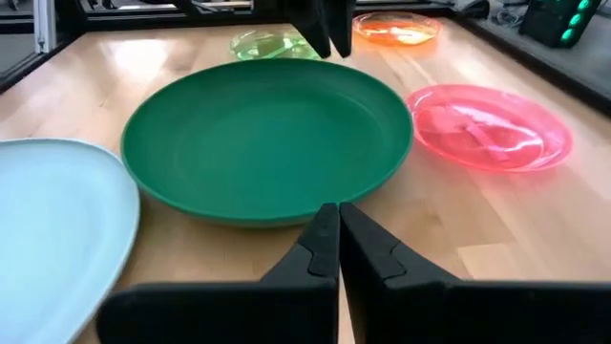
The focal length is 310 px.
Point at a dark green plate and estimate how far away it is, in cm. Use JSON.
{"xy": [268, 138], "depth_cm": 29.9}
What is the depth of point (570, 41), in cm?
255.8
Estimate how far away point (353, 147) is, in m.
0.284
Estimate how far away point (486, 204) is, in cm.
24.2
